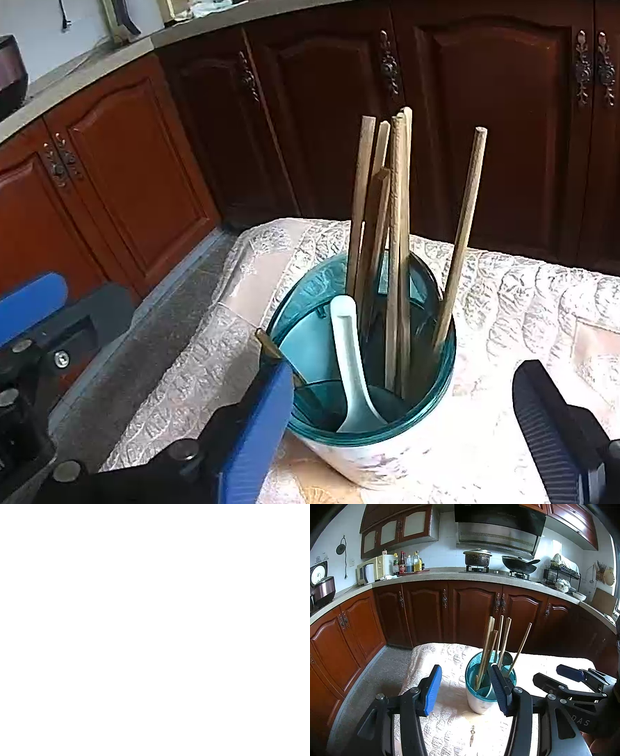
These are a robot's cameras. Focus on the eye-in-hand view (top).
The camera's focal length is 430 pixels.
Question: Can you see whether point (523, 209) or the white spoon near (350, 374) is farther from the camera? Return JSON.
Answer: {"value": "point (523, 209)"}

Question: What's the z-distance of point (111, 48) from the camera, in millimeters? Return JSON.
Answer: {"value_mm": 1355}

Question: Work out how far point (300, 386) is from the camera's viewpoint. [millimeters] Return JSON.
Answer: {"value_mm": 271}

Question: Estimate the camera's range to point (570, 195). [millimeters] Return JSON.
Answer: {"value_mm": 794}

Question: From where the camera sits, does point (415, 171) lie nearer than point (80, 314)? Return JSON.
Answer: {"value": false}

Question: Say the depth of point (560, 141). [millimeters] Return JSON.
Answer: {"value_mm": 733}

